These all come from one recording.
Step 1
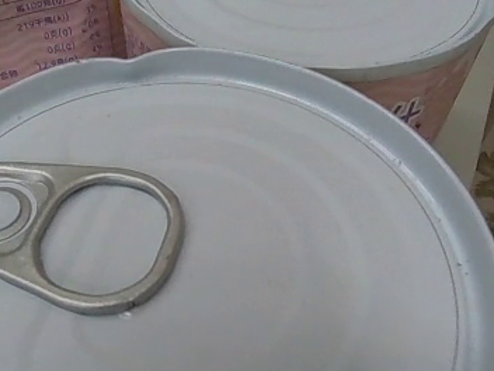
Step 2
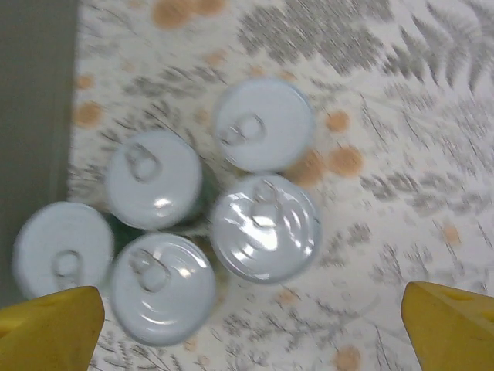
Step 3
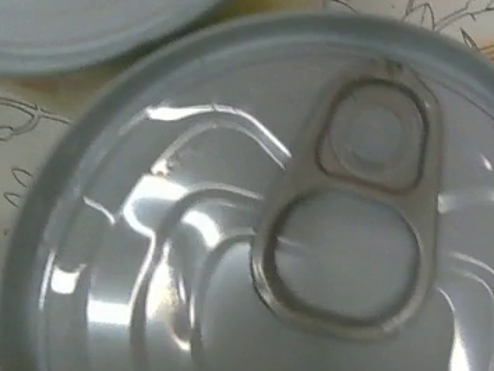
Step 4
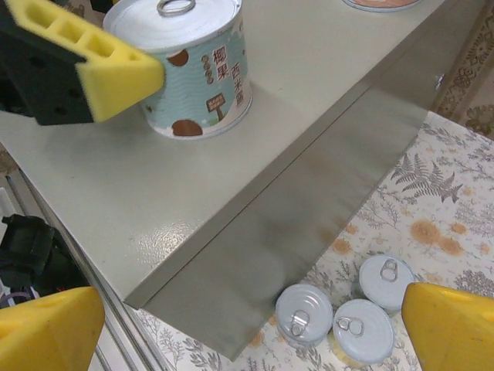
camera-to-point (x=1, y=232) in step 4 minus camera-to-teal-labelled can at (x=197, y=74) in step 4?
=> 0.255 m.
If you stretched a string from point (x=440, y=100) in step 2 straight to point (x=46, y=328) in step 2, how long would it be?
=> Looks like 0.323 m.
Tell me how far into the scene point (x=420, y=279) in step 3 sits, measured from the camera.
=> Close to 0.071 m.
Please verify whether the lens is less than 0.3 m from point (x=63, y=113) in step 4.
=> Yep
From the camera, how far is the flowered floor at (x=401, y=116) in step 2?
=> I'd estimate 0.275 m.
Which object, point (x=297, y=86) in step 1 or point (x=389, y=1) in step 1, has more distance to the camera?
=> The farther one is point (x=389, y=1) in step 1.
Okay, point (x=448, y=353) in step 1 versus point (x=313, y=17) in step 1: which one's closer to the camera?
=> The closer one is point (x=448, y=353) in step 1.
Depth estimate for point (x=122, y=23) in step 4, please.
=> 0.159 m, roughly.
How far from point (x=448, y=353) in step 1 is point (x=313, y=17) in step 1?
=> Just about 0.064 m.
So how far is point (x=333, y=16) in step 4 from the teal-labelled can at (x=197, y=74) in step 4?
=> Looks like 0.168 m.
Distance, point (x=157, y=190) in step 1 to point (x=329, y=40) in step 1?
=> About 0.047 m apart.
